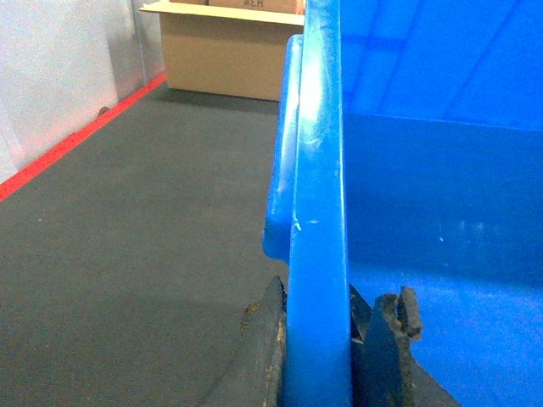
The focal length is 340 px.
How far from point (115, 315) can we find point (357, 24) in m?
0.393

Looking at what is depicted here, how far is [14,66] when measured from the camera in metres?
0.642

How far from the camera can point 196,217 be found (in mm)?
568

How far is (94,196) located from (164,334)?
33.3 cm

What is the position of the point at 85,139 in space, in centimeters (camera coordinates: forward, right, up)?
(78.0, -44.5, 16.6)

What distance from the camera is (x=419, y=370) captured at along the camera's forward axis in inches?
2.60

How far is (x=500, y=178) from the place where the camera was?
0.303 metres

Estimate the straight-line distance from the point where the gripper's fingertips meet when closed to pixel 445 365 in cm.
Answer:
17.5

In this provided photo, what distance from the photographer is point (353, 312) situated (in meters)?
0.081

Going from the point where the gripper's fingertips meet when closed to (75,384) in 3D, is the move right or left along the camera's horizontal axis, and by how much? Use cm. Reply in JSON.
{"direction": "left", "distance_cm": 21.1}

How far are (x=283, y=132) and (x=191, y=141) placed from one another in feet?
2.416

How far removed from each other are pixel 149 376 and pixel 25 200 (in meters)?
0.422

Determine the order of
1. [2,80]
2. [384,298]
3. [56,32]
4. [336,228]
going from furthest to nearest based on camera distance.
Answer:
1. [56,32]
2. [2,80]
3. [336,228]
4. [384,298]

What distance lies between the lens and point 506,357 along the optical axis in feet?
0.751

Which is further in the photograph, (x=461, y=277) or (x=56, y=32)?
(x=56, y=32)

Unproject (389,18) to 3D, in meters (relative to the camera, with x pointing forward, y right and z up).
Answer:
(0.240, 0.077, 0.137)

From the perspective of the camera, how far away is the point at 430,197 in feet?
0.960

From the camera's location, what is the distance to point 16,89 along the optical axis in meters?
0.652

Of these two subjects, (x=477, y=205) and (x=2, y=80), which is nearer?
(x=477, y=205)

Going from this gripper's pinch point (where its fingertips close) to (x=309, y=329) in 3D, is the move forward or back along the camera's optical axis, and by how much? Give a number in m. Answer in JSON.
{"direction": "back", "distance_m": 0.022}

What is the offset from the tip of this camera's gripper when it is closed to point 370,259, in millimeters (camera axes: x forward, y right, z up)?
(162, 60, -14)

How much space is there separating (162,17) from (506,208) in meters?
1.007

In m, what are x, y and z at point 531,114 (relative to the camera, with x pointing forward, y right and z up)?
(0.307, 0.226, 0.087)

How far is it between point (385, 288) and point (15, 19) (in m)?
0.802

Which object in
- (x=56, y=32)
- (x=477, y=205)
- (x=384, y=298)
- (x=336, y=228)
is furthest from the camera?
(x=56, y=32)

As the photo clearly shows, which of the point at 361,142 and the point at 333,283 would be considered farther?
the point at 361,142

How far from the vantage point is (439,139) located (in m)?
0.316
